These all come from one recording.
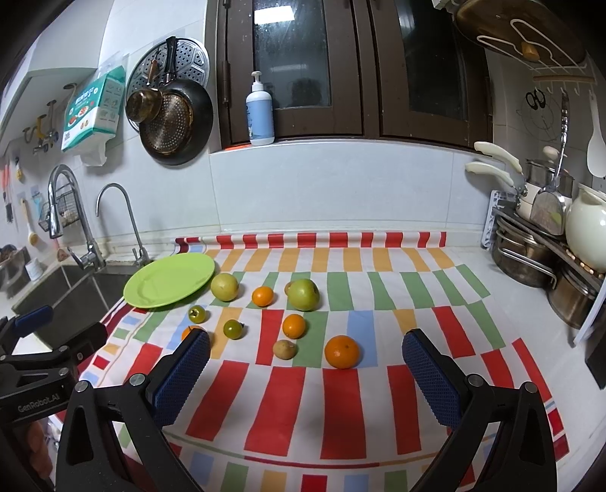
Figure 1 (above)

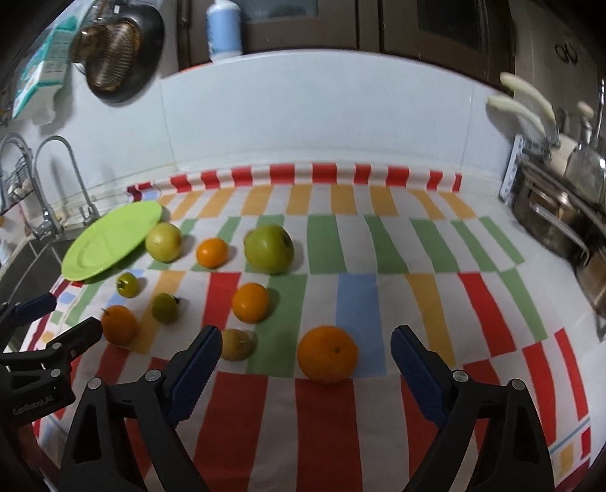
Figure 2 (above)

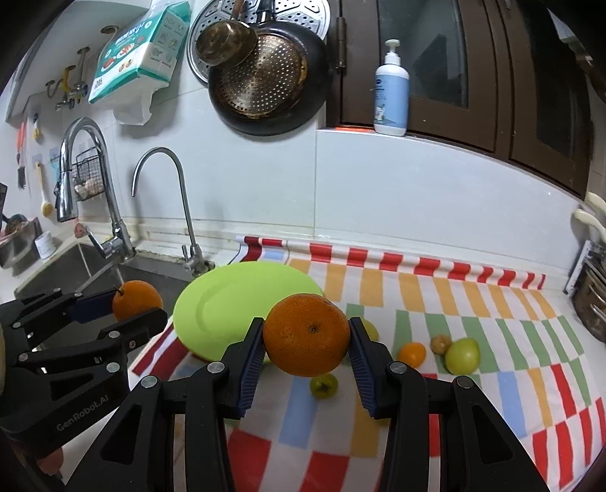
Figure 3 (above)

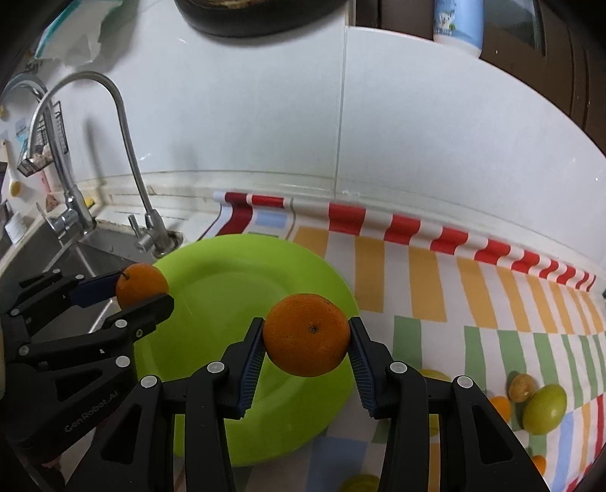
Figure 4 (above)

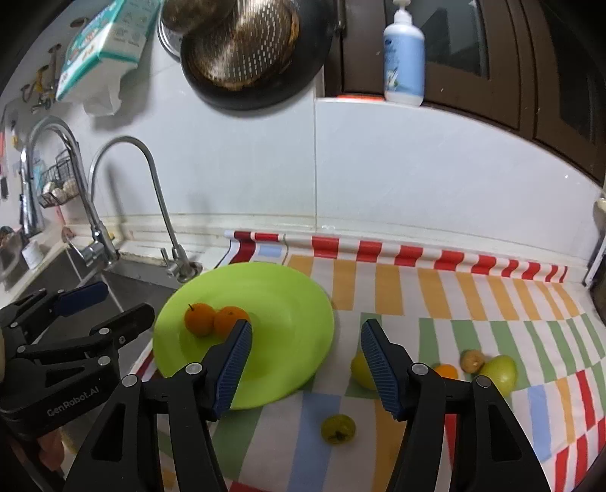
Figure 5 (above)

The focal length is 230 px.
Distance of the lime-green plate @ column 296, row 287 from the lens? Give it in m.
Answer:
0.305 m
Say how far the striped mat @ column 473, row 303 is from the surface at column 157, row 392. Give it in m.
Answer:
0.375 m
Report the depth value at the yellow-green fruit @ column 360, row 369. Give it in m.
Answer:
0.191 m
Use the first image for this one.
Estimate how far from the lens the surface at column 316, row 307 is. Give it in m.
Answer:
0.369 m
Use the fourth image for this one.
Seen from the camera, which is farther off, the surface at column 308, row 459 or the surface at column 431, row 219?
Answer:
the surface at column 431, row 219
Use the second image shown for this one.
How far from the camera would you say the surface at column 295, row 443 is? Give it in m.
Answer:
0.120 m
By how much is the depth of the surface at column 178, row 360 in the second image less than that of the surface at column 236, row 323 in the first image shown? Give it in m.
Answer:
0.238 m
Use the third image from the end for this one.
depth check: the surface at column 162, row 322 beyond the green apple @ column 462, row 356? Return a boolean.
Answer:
false
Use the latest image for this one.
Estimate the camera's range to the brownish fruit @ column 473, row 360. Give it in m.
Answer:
0.187 m
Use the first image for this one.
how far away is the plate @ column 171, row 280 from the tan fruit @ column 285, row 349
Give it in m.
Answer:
0.330 m
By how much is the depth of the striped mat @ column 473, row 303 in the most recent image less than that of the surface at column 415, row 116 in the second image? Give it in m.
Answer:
0.045 m
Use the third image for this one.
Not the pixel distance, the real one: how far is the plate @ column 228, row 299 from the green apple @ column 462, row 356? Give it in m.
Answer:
0.336 m
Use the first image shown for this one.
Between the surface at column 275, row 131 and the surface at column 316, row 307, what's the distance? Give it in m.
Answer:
0.433 m
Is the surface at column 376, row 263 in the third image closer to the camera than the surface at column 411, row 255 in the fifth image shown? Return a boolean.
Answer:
false
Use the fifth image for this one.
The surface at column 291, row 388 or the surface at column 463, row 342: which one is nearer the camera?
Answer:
the surface at column 291, row 388
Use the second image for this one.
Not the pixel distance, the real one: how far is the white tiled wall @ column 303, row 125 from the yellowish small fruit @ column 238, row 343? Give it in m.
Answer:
0.357 m
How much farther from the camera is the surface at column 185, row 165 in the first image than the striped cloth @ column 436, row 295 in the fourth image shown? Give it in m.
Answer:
0.284 m
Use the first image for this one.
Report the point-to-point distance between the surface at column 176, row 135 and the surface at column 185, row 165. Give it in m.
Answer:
0.090 m
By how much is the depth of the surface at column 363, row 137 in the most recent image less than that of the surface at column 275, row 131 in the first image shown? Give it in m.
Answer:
0.232 m
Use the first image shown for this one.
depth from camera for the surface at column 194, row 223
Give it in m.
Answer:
0.579 m
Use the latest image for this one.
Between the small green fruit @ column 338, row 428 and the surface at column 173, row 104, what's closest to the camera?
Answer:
the small green fruit @ column 338, row 428
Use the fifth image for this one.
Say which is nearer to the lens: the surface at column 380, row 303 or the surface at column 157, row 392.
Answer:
the surface at column 157, row 392
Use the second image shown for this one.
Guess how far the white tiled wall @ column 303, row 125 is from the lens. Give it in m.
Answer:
0.355 m
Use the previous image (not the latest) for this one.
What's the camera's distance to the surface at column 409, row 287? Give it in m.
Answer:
0.225 m
